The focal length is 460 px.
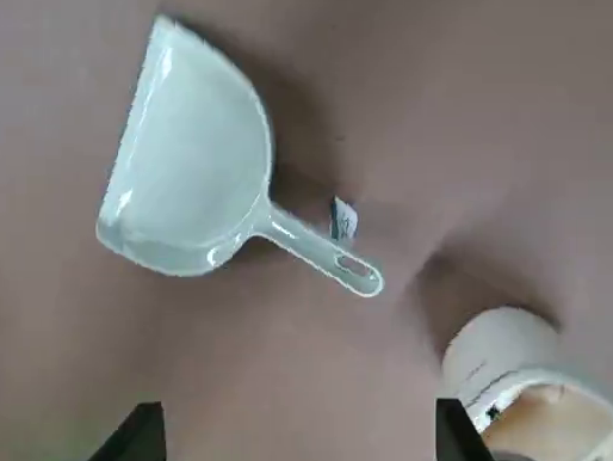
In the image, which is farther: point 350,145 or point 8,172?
point 8,172

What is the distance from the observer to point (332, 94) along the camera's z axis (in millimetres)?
437

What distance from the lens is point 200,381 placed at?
1.855 feet

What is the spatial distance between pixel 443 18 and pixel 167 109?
0.893 feet

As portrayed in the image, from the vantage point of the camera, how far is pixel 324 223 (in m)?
0.479

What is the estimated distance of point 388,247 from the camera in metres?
0.475

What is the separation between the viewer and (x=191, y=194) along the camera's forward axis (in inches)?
19.25

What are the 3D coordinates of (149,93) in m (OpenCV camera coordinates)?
(-0.153, -0.134, 0.462)

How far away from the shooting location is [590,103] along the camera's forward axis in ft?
1.323

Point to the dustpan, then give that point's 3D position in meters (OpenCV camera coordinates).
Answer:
[190,173], at (-0.119, -0.058, 0.482)

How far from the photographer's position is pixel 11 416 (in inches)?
24.71

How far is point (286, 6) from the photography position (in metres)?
0.420

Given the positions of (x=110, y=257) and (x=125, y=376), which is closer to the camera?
(x=110, y=257)

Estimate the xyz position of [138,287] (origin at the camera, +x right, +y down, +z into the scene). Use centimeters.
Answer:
(-19.1, 6.5, 53.7)

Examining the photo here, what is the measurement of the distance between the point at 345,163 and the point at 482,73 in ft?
0.488

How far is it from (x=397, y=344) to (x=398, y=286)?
7.2 cm

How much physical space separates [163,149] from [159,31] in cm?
11.1

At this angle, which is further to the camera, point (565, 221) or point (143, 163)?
point (143, 163)
